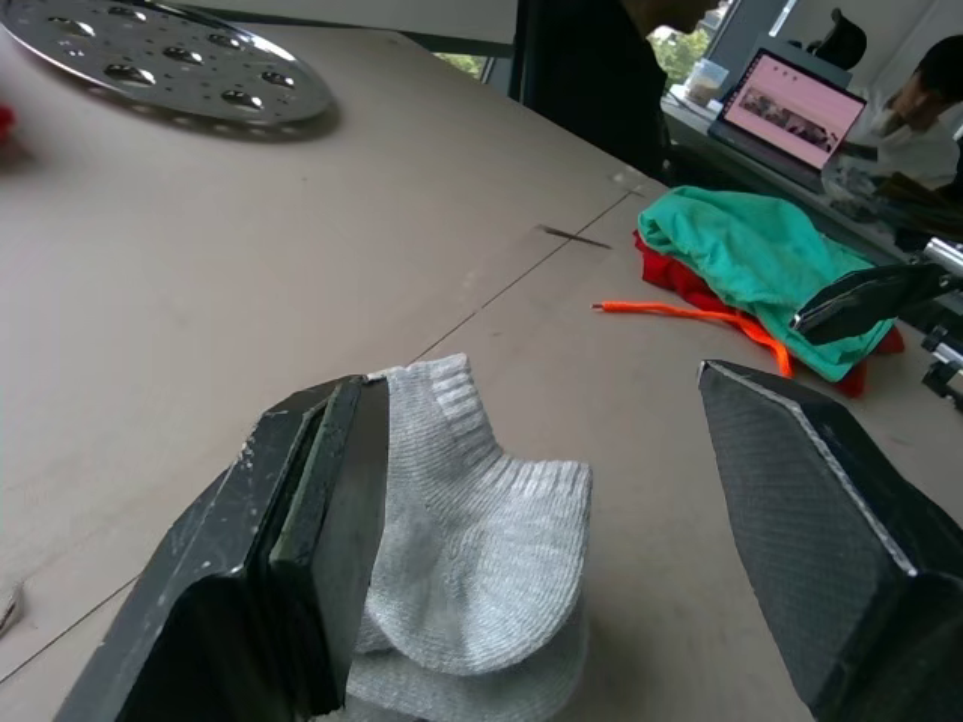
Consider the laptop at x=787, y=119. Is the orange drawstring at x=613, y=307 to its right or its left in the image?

Left.

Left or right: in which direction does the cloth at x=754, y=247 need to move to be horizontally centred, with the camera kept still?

Left.

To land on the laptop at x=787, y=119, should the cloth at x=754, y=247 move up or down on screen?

Up.

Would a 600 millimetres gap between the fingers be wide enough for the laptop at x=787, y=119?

Yes.

